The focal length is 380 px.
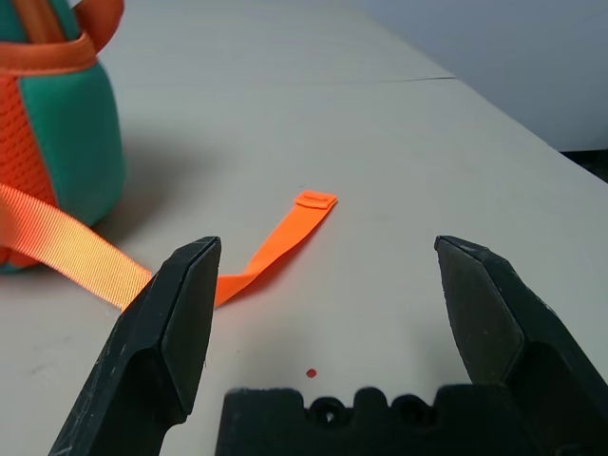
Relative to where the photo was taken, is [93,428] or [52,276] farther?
[52,276]

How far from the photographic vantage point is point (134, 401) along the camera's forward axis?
0.235 ft

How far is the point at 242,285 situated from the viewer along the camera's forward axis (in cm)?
19.9

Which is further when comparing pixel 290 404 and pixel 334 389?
pixel 334 389

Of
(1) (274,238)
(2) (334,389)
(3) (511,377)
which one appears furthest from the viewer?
(1) (274,238)

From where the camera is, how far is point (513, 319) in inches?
3.15

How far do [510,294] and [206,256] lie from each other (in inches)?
3.10

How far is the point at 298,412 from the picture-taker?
0.200 ft

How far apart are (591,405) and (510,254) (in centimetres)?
18.6

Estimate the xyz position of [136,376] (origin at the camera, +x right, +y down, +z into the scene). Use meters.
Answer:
(-0.032, 0.029, 0.073)

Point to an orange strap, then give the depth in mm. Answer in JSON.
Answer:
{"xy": [275, 253], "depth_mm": 222}

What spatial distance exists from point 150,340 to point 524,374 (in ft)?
0.260

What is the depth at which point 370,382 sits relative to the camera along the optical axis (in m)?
0.165

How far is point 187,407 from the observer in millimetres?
87

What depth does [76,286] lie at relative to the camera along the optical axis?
0.664ft

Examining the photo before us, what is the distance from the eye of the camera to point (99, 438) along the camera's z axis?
6.0cm

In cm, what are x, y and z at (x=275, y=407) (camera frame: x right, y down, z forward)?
(-0.4, 3.0, 6.2)

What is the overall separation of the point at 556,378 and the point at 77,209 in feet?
0.710
